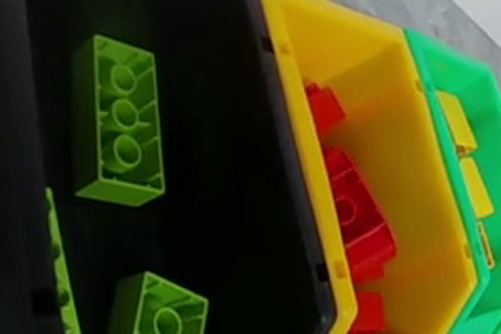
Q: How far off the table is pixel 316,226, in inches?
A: 3.1
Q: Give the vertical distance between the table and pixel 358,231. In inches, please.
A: 1.9
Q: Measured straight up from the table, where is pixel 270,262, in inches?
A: 2.4
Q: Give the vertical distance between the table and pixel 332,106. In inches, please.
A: 1.3
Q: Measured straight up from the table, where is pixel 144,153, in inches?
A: 0.8
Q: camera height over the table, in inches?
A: 9.0
